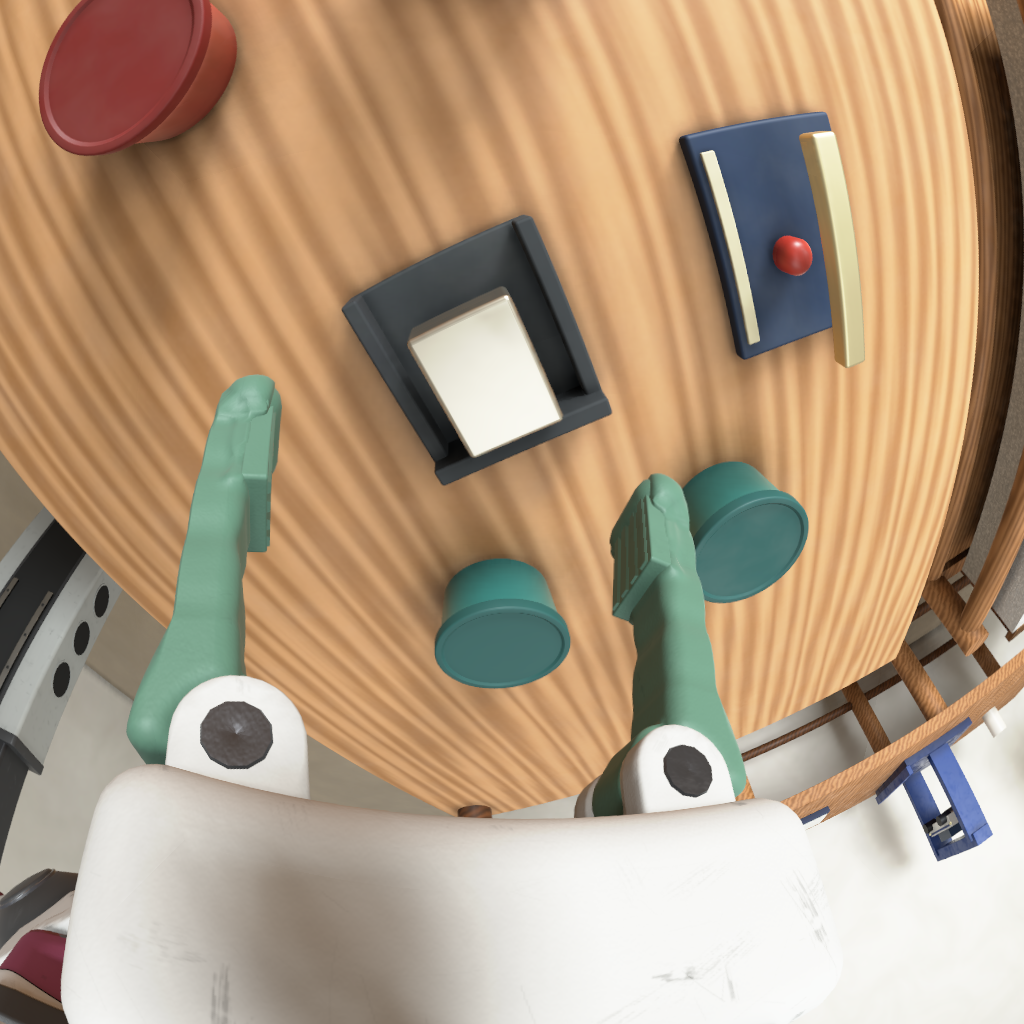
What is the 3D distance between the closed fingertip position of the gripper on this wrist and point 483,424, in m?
0.120

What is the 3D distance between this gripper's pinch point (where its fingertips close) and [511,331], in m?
0.114

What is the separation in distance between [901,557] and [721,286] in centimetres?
44.8

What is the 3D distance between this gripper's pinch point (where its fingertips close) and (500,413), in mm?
119

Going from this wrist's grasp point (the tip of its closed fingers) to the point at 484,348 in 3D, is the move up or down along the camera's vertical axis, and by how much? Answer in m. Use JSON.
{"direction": "up", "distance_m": 0.066}

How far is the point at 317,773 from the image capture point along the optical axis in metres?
2.217

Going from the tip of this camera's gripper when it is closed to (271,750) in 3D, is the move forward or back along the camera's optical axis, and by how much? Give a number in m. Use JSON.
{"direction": "back", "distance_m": 0.086}

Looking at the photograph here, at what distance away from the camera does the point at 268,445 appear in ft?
0.312

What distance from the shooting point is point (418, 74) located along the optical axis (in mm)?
176

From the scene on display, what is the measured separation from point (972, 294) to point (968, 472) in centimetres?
103.5

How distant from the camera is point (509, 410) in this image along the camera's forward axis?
0.246 metres

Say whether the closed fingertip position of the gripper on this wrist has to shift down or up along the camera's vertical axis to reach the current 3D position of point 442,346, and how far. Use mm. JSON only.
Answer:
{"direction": "up", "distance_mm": 66}

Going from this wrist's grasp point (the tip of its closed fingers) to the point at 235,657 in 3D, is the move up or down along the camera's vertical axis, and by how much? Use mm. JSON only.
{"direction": "down", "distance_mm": 34}

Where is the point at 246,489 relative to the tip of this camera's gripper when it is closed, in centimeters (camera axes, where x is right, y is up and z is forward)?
(-3.8, -0.9, -4.8)

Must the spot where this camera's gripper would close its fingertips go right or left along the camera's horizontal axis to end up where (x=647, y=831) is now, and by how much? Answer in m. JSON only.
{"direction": "right", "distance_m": 0.029}

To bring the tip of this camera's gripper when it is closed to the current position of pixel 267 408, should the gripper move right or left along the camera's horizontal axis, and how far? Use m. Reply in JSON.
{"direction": "left", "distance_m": 0.044}

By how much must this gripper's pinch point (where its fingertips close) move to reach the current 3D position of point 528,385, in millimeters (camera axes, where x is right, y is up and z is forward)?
(23, 51, 104)

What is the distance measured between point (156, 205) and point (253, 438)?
9.51 inches

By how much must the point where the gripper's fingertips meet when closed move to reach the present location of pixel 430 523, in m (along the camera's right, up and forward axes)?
(-0.045, -0.021, 0.218)

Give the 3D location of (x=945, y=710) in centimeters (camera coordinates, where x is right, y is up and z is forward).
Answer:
(155.0, -71.0, 113.9)
